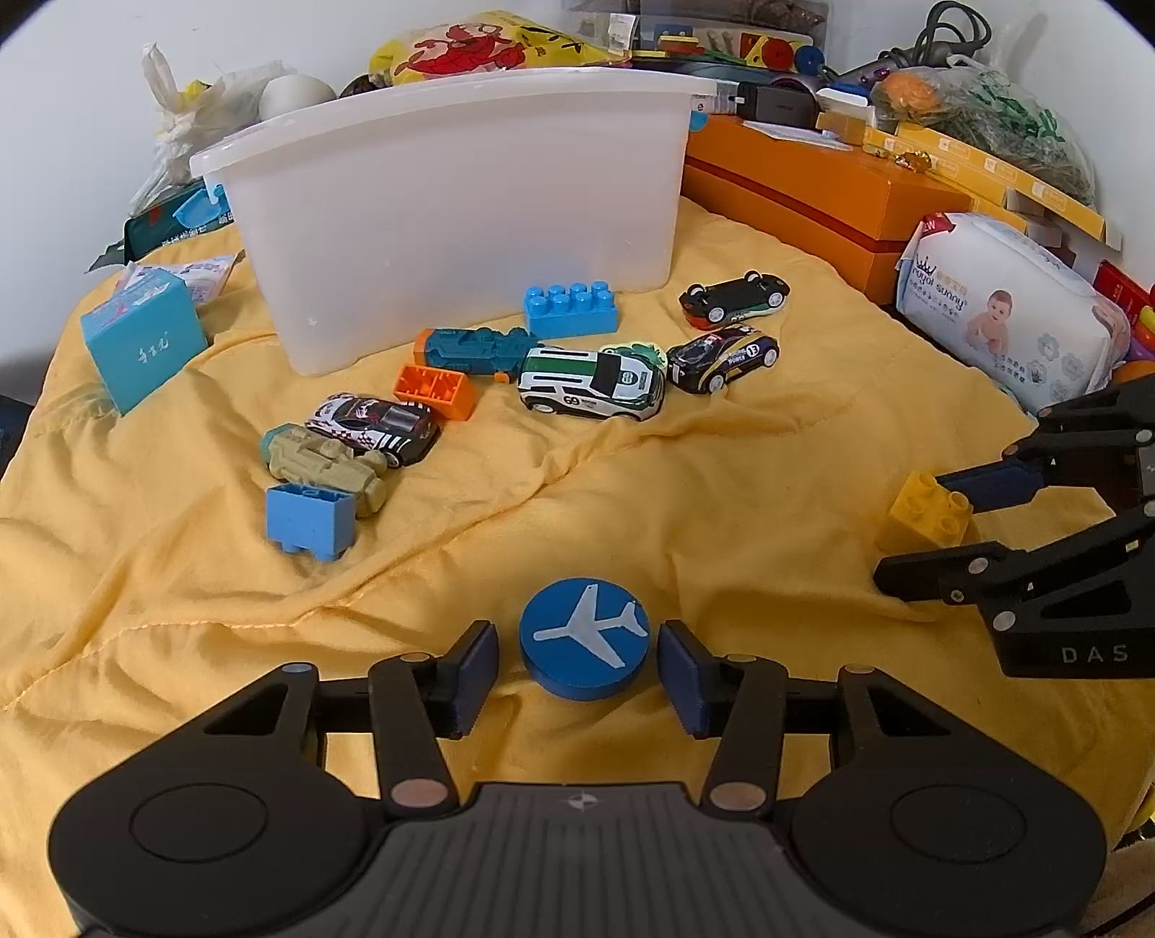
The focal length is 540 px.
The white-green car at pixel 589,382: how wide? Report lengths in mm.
26 mm
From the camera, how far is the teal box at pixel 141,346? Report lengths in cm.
24.1 cm
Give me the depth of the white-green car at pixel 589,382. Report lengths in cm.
21.1 cm
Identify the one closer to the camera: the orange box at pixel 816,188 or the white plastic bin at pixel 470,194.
the white plastic bin
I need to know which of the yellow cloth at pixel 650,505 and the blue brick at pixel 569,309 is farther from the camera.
the blue brick
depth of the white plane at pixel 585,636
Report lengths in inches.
5.9 in
